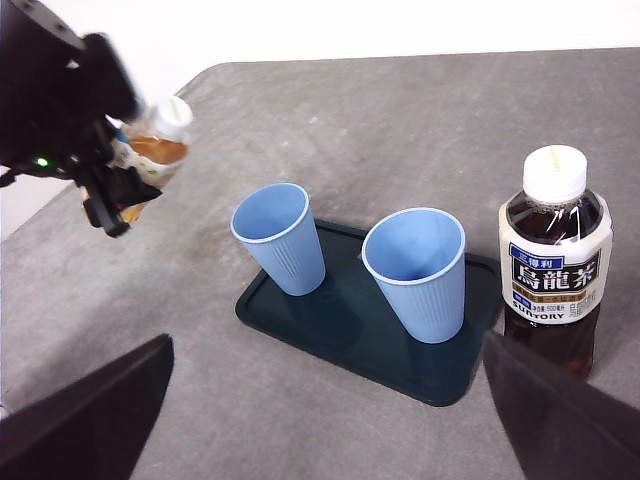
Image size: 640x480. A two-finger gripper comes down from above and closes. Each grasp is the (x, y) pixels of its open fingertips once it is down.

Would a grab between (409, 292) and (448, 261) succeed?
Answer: No

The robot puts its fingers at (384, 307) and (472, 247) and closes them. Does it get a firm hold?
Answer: Yes

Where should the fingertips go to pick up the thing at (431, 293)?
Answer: [[365, 276], [471, 252]]

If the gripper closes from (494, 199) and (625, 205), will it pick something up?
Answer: Yes

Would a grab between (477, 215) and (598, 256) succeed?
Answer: No

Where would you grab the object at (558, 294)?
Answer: [[494, 193], [614, 231]]

